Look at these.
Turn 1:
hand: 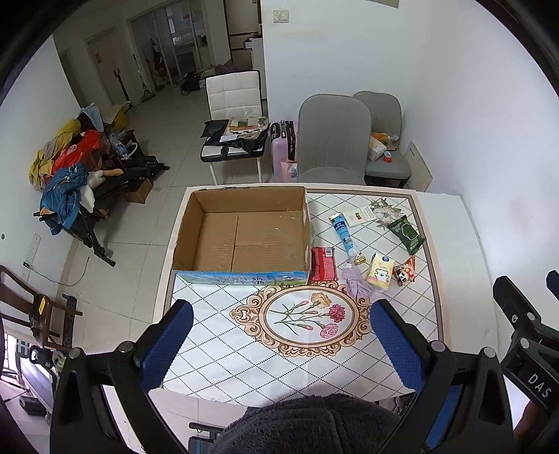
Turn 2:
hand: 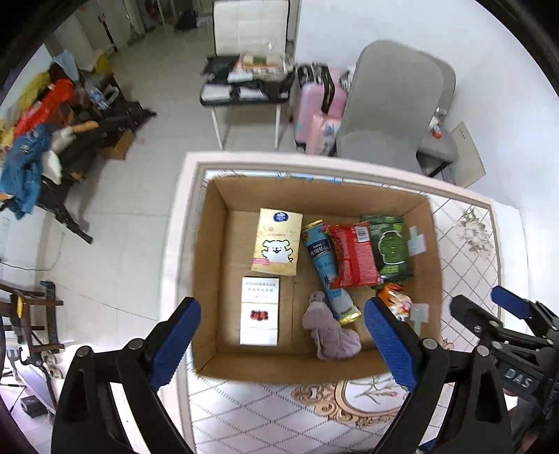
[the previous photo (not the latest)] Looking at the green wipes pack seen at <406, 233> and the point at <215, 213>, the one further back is the point at <215, 213>.
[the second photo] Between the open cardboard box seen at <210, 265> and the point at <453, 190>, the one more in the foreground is the open cardboard box seen at <210, 265>.
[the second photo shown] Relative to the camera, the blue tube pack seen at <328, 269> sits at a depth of 33.0 cm.
